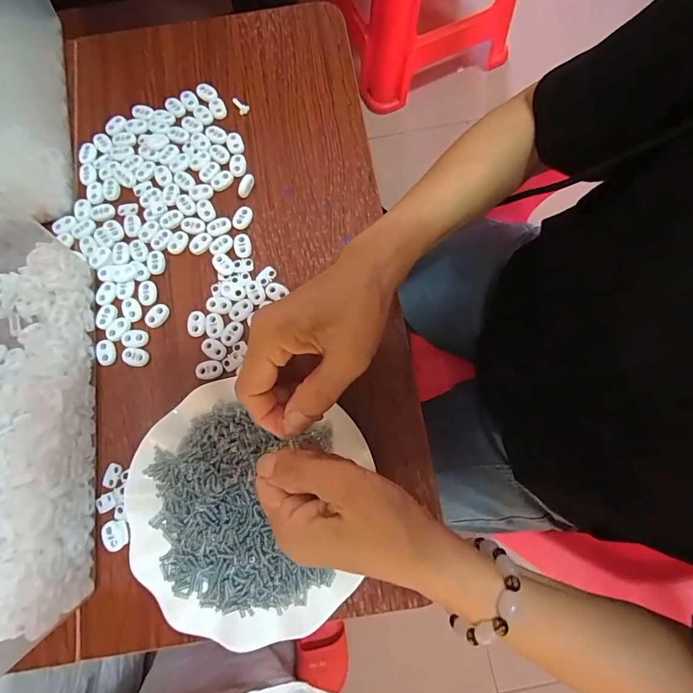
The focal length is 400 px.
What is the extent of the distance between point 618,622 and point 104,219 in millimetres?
500

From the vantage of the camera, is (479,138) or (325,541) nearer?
(325,541)

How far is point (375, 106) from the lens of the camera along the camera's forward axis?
97.8 centimetres

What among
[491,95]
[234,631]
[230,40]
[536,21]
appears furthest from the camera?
[536,21]

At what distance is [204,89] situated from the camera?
388 mm

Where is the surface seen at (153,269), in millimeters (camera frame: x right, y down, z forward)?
(-175, -70, 358)

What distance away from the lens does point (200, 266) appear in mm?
362

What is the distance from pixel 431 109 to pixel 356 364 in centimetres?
100.1

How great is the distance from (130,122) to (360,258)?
12.01 inches

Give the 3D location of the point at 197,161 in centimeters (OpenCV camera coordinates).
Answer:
(-14.4, -17.8, 37.6)

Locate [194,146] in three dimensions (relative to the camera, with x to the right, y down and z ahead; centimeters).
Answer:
(-14.8, -19.5, 38.0)

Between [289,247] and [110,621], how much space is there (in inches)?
12.99

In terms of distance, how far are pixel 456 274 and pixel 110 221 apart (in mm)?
387

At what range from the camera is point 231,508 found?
308 mm

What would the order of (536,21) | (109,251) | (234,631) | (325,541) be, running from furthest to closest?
1. (536,21)
2. (109,251)
3. (234,631)
4. (325,541)

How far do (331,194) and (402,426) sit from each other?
22.4 cm

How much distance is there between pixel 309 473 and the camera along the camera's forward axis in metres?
0.23

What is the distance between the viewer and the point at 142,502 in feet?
1.00

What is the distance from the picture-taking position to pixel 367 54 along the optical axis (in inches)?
35.25

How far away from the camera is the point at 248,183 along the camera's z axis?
366mm

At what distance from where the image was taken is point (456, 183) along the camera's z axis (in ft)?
0.95

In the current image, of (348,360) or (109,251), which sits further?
(109,251)

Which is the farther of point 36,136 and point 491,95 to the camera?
point 491,95
